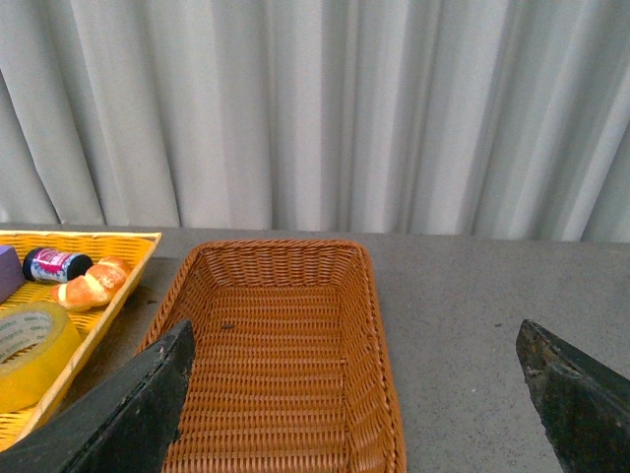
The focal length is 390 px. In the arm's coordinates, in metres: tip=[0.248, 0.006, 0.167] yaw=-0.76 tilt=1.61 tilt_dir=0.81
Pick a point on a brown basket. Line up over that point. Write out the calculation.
Brown basket: at (291, 393)
Going straight down, the gripper lands: below the picture
Offset right in the picture ≈ -0.037 m
Offset up in the picture ≈ 0.203 m
Picture right, in the arm's axes = (cos(yaw), sin(yaw)) = (cos(-0.76), sin(-0.76)) = (0.725, -0.689)
Picture up, in the arm's axes = (-sin(yaw), cos(yaw)) = (0.689, 0.725)
Move = offset right × picture right + offset up × picture up = -0.037 × (0.725, -0.689) + 0.203 × (0.689, 0.725) = (0.113, 0.173) m
Goal = tip + move = (0.248, 0.006) + (0.113, 0.173) = (0.361, 0.179) m
Length of the move = √(0.113² + 0.173²) = 0.207 m
Already lined up (within 0.02 m)? 0.207 ≥ 0.02, so no
